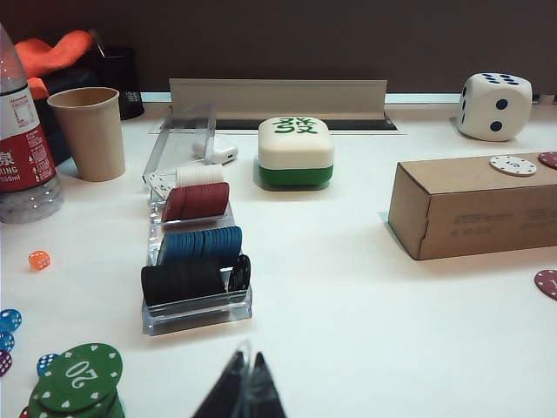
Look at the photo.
- Could you tell me how far apart point [428, 236] and point [348, 158] really are?
- 21.8 cm
- What is the distance between the camera and point [38, 263]?
- 32.8 cm
- How long would a straight line from point [283, 300] to point [25, 292] be?
- 20.1 cm
- So how far is point [38, 263] from point [481, 90]?
- 57.1 cm
